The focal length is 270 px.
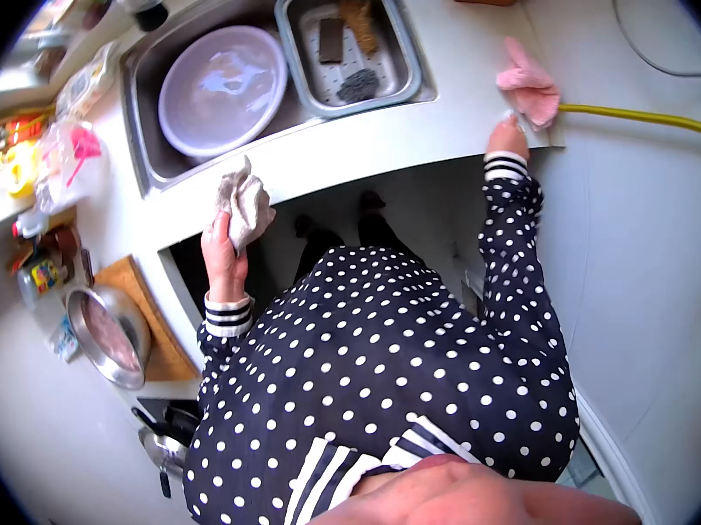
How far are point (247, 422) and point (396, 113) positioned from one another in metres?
0.496

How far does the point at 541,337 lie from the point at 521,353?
0.037m

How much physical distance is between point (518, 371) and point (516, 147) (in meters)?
0.361

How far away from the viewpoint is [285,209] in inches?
54.25

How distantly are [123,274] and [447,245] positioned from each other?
1.352 m

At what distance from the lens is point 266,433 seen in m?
0.181

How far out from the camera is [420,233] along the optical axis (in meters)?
1.316

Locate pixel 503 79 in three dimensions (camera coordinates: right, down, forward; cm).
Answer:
(26.5, -32.8, 33.5)

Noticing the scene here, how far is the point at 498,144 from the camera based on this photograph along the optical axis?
14.59 inches

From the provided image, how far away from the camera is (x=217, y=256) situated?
0.320 metres

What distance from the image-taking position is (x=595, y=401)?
40.1 centimetres

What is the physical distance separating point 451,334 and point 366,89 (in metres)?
0.486

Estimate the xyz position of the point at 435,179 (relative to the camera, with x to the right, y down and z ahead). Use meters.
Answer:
(0.390, -0.388, 1.160)

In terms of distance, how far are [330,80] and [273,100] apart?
12.7 cm

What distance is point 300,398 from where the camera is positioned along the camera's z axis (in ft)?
0.678

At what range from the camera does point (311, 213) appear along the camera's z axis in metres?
1.285

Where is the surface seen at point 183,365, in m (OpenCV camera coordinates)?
(-0.430, 0.259, 0.551)

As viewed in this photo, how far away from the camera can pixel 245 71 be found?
51.9 centimetres
